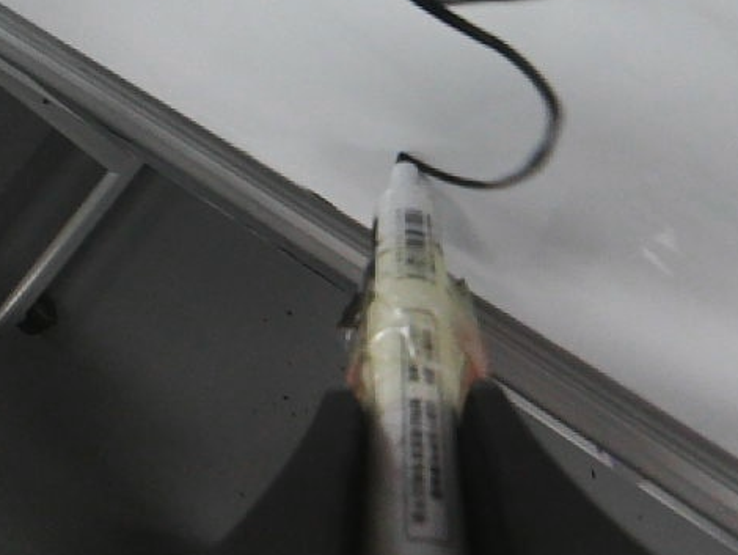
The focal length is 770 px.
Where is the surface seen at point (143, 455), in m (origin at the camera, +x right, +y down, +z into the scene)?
(-0.307, 0.242, 1.098)

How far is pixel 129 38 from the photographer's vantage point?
221 mm

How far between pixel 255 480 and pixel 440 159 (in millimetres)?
940

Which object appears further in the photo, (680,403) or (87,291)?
(87,291)

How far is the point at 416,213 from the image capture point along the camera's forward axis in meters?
0.15

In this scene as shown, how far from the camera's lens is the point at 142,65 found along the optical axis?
22.6cm

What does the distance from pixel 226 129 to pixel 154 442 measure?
3.132ft

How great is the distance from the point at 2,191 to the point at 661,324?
110.5 cm

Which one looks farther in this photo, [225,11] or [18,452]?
[18,452]

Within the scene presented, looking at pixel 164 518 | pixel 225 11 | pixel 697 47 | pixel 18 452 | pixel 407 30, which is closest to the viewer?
pixel 697 47

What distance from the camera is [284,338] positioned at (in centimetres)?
109.9

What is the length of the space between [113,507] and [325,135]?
1.01m

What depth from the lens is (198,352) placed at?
1.12m

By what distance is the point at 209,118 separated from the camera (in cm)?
22.1

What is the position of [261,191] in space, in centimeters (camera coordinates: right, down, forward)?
(-3.1, -2.5, 22.4)

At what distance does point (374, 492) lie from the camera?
0.10 metres

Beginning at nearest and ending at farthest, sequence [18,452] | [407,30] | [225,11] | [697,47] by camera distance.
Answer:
1. [697,47]
2. [407,30]
3. [225,11]
4. [18,452]

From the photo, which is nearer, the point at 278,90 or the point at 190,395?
the point at 278,90

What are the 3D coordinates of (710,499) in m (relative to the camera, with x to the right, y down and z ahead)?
(0.081, 0.052, 0.182)

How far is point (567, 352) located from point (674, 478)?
3.9 cm

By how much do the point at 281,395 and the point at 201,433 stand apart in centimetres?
12.1

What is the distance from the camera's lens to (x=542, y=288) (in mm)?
181

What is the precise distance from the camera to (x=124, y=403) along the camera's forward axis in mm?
1126
